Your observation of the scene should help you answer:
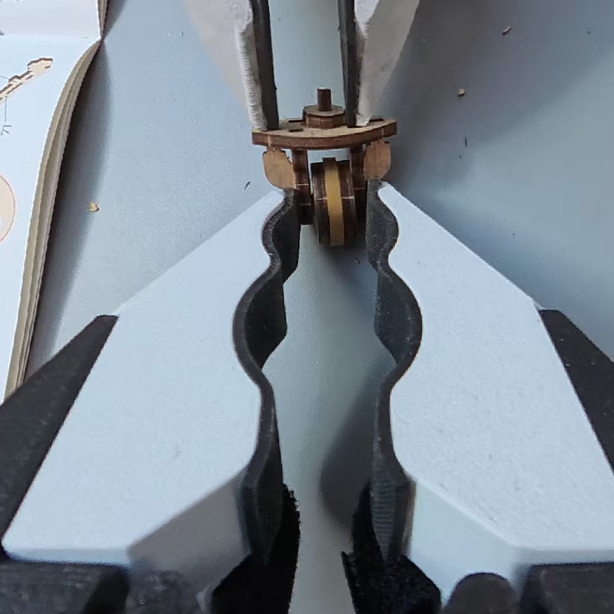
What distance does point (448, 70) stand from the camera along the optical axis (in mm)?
152

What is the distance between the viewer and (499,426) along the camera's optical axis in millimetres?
77

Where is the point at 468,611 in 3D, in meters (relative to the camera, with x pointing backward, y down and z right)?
(-0.060, 0.027, 0.015)

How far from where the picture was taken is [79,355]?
91 millimetres

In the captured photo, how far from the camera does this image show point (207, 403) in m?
0.082

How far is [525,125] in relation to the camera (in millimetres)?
145

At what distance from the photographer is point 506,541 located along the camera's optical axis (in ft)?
0.217

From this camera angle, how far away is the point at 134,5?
182 mm

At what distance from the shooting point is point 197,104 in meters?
0.172

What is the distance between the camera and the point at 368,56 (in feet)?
0.395
